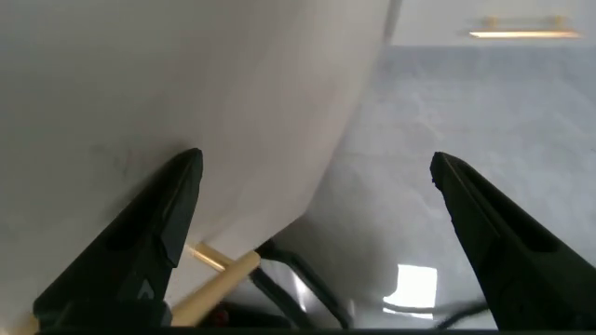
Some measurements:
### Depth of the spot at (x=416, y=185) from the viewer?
689 mm

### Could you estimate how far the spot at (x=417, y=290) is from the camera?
708 mm

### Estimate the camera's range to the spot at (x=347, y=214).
722 mm

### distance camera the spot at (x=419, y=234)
696 mm

